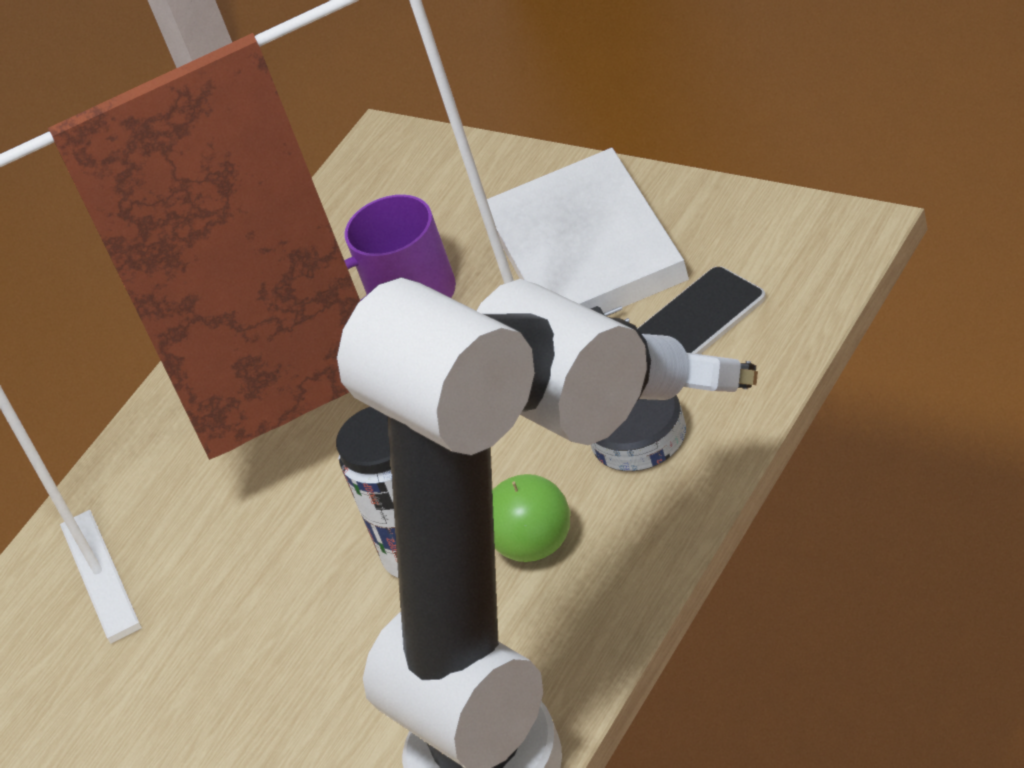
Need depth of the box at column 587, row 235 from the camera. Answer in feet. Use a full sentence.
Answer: Along the camera's viewing axis, the box at column 587, row 235 is 7.4 feet out.
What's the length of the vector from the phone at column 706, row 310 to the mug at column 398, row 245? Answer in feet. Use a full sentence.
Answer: The actual distance between the phone at column 706, row 310 and the mug at column 398, row 245 is close to 1.1 feet.
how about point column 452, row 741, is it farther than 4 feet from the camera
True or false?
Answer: true
